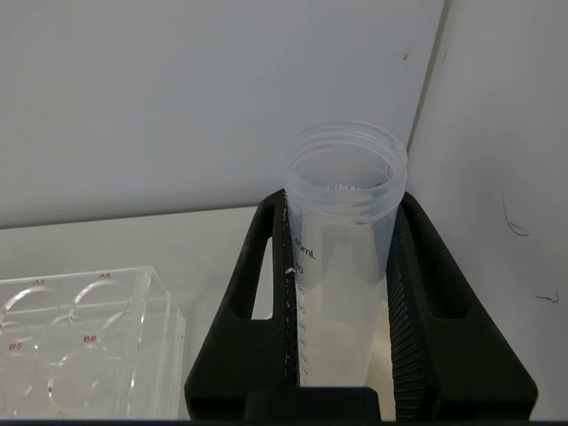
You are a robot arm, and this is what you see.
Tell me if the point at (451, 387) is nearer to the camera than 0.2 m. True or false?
True
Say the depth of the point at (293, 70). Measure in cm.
The camera is 26.2 cm from the point at (293, 70).
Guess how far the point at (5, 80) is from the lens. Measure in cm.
Estimated at 25.0 cm.
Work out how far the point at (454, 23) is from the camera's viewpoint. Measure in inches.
That's 9.2 in.
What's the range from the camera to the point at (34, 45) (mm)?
I'd say 236 mm.
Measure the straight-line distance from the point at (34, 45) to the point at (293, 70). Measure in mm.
~156 mm
